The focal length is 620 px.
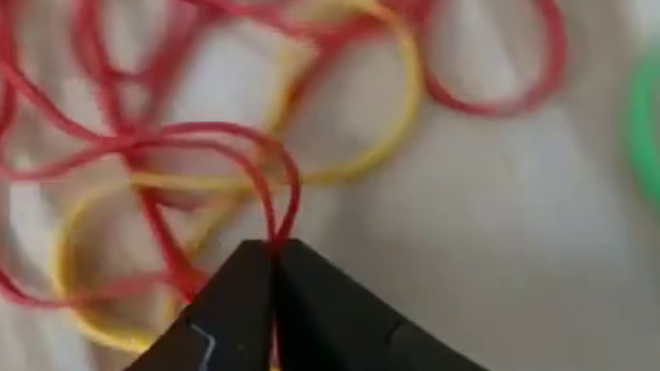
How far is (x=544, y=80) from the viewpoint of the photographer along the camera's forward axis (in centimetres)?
11.6

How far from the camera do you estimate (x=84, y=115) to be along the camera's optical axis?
4.48 inches

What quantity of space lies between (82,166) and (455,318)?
0.242 ft

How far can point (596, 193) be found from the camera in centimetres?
11.5

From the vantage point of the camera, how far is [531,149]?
11.5cm

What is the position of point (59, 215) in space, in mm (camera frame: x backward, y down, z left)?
(-112, 6, 52)

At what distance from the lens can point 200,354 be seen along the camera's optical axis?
0.065m

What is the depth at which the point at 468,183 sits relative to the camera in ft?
0.376

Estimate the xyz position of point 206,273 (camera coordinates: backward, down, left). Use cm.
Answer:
(-11.3, 1.6, 2.3)

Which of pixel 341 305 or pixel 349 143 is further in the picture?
pixel 349 143

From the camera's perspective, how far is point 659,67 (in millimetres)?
117

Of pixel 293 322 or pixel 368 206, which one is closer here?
pixel 293 322

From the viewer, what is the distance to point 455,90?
0.379 feet

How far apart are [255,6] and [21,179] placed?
5.7 centimetres

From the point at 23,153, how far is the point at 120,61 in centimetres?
2.6

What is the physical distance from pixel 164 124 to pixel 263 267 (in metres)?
0.039

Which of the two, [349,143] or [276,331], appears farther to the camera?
[349,143]

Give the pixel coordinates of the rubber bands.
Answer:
[206,103]
